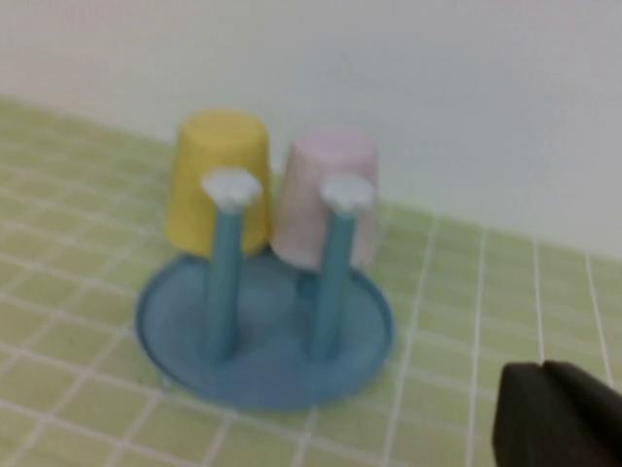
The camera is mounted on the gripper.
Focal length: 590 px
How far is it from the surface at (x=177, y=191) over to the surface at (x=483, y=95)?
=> about 293 mm
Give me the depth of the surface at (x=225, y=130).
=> about 385 mm
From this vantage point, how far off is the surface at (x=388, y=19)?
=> about 523 mm
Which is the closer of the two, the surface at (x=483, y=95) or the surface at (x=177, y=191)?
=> the surface at (x=177, y=191)
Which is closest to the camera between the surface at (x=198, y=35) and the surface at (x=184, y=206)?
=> the surface at (x=184, y=206)
